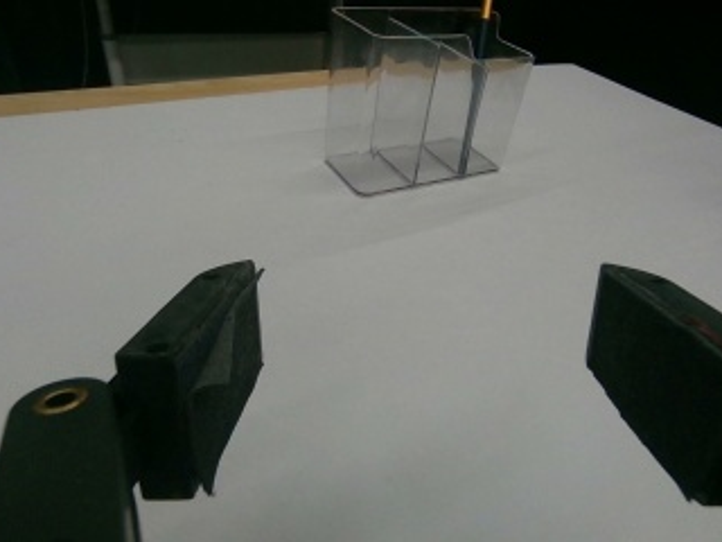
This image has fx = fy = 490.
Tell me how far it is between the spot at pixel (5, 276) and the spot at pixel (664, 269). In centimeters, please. 37.0cm
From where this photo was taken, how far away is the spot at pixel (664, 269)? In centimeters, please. 30.4cm
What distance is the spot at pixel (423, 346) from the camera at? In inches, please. 9.2in
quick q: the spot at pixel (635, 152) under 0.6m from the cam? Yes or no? yes
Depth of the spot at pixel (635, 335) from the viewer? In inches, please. 3.4in
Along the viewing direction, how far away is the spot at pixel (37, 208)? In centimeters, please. 28.3cm
